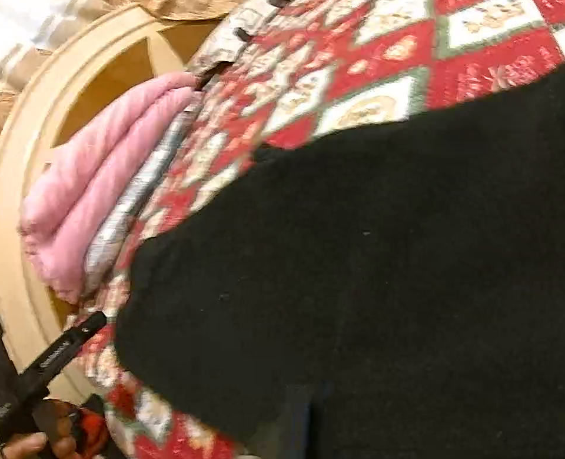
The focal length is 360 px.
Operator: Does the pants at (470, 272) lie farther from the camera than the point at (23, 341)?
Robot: no
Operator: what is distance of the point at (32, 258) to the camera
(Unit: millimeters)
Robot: Roughly 721 mm from the viewpoint.
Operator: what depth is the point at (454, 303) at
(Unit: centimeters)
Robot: The point at (454, 303) sits about 9.5 cm away.
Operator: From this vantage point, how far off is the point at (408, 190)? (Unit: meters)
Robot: Maybe 0.132 m.
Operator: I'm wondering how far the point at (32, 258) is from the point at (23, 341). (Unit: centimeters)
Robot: approx 28.8 cm
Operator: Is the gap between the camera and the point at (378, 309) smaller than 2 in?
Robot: no
